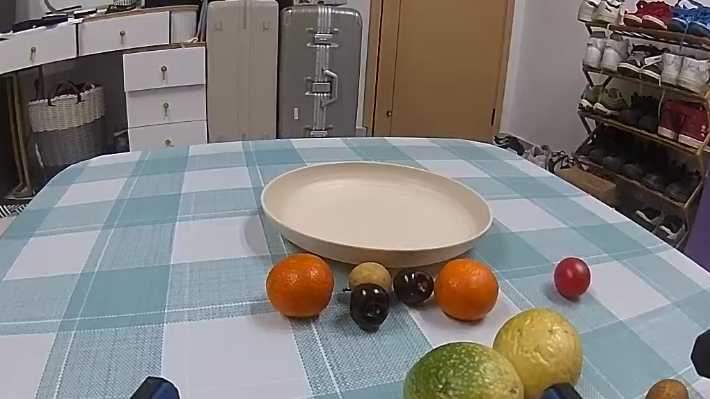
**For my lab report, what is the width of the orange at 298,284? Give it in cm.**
4.6

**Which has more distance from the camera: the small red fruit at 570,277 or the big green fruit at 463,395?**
small red fruit

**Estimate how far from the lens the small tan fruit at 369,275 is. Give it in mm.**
304

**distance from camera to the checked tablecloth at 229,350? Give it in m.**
0.258

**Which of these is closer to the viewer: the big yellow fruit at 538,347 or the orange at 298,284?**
big yellow fruit

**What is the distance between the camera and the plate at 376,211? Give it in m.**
0.452

